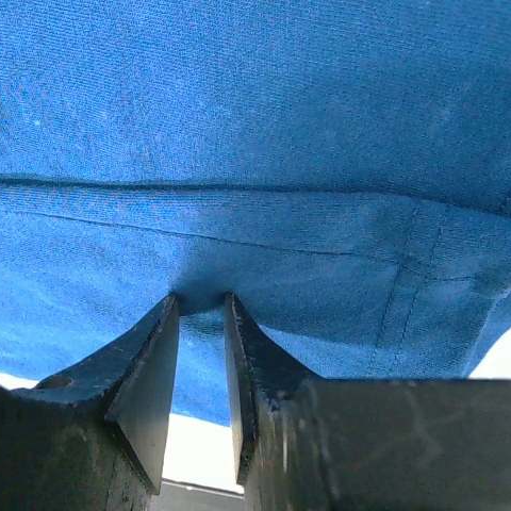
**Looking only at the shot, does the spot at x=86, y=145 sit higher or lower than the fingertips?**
higher

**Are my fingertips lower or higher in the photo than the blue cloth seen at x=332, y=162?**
lower

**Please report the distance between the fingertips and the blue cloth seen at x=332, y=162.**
2.8 inches

